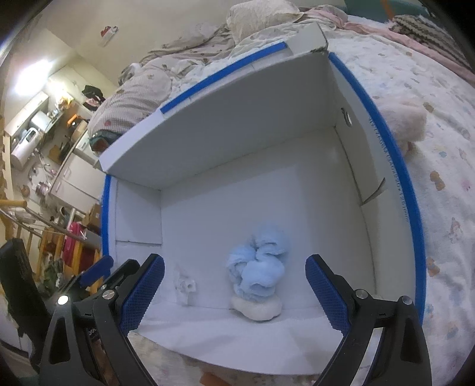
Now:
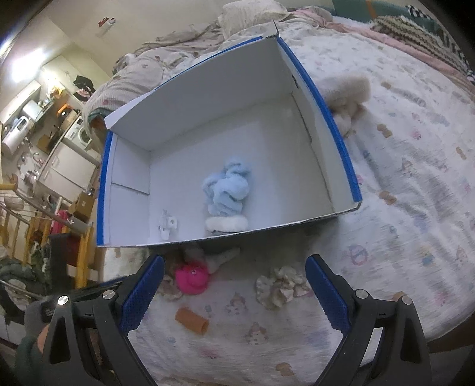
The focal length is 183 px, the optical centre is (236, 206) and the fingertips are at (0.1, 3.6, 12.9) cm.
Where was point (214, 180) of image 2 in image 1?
[242, 260]
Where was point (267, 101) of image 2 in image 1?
[304, 135]
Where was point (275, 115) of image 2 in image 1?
[317, 158]
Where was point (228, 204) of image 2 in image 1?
[259, 293]
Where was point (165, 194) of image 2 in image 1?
[180, 249]
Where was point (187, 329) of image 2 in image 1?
out of view
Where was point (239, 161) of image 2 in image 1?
[274, 238]
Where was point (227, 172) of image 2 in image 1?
[258, 251]
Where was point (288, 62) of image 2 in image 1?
[345, 90]
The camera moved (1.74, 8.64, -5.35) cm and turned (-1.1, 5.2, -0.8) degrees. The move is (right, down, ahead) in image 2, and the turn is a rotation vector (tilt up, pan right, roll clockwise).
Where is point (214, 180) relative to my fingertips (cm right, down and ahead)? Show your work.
In image 1: (242, 260)
Lens distortion: small
With the camera's turn undone = (242, 260) rotated by (1.1, -5.2, 0.8) degrees = (225, 256)
Disparity in y = 256 - 180 = 76 px
Pixels from centre = 256 - 206 = 50 px
Depth = (focal length × move down - pixels from centre × move ahead) / disparity = (183 × 8.64 - 50 × (-5.35)) / 76 = (1581.12 - (-267.5)) / 76 = 1848.62 / 76 = 24.3 cm
Right of the camera = (x - centre x) × depth / focal length = (214 - 236) × 24.3 / 183 = -2.9 cm
Down from the camera = (y - centre y) × depth / focal length = (180 - 206) × 24.3 / 183 = -3.5 cm
From the fingertips = (right, down, depth) - fingertips = (-2.9, -3.5, 24.3) - (0.1, 3.6, 12.9) = (-3.0, -7.1, 11.4) cm
Would the fingertips close on that exact spot? no
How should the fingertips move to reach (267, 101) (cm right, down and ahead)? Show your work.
In image 1: (304, 135)
Lens distortion: too large to triangulate
Depth by eye ≈ 27.8 cm
Right of the camera ≈ 5.3 cm
Down from the camera ≈ -18.2 cm
From the fingertips = (right, down, depth) - fingertips = (5.3, -18.2, 27.8) - (0.1, 3.6, 12.9) = (5.2, -21.8, 14.9) cm
Would the fingertips close on that exact spot? no
